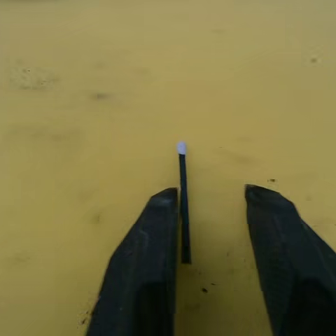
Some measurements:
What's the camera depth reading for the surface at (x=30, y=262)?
I'd say 8.5 cm.

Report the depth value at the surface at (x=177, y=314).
Maybe 7.6 cm.

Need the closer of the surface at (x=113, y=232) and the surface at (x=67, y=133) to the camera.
The surface at (x=113, y=232), it seems.

